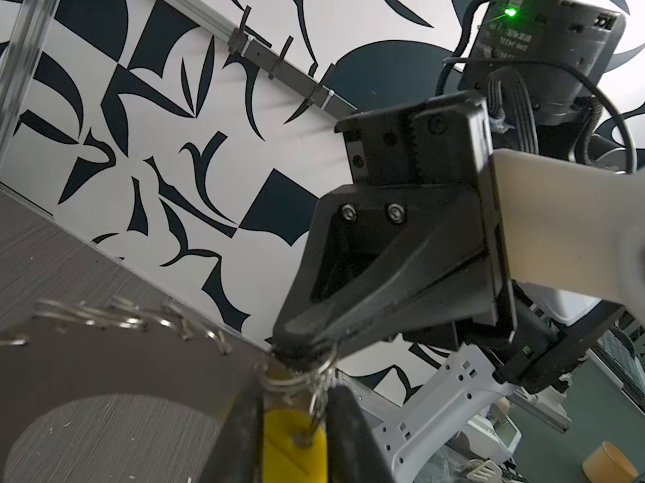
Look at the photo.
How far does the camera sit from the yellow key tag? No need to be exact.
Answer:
10 centimetres.
